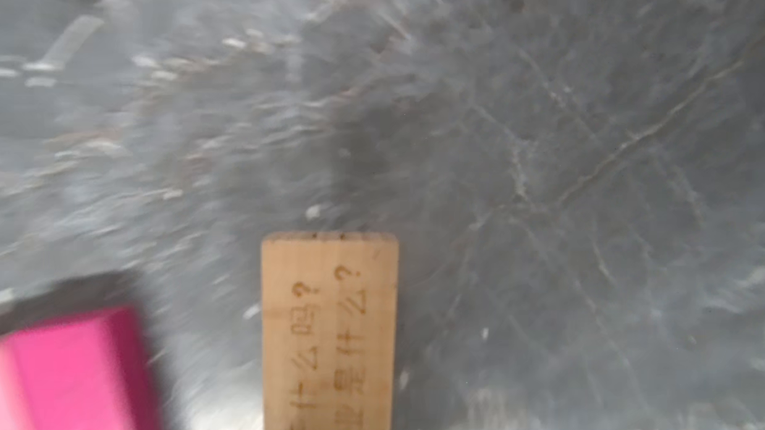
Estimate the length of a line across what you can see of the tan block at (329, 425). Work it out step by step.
Real span ≈ 2.4 cm
Edge pixels: (264, 425), (390, 425)
Apparent span = 390 - 264 = 126 px
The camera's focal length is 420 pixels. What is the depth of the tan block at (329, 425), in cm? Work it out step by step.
Distance from the camera = focal length × real span / apparent span = 420 × 2.4 / 126 = 8.0 cm
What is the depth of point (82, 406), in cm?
10.8
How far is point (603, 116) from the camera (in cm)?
10.0
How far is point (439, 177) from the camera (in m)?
0.105
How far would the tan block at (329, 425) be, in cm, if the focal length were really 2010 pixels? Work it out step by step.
Distance from the camera = focal length × real span / apparent span = 2010 × 2.4 / 126 = 38.3 cm
